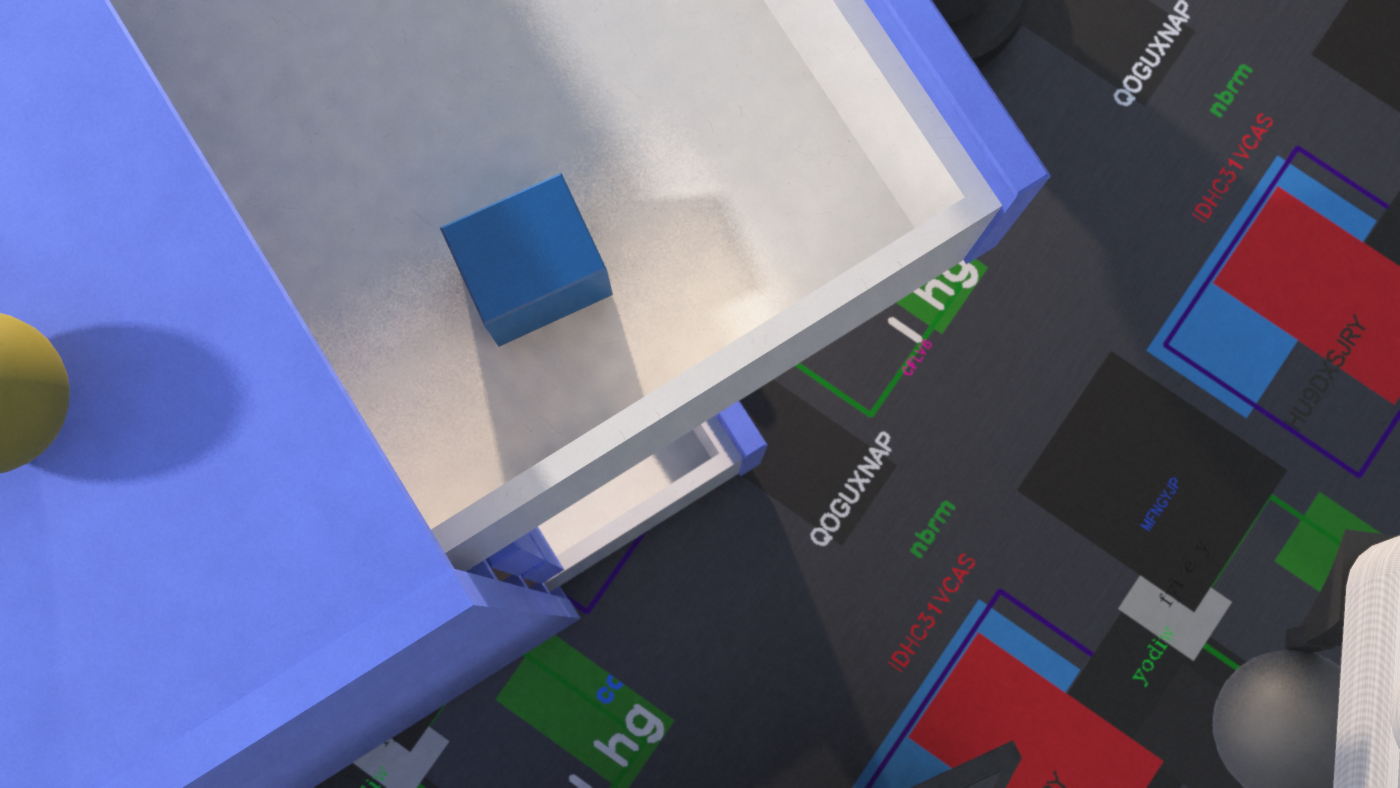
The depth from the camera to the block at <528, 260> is 20.6 inches.
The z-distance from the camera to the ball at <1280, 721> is 23.1 inches.
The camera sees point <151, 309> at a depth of 18.0 inches.
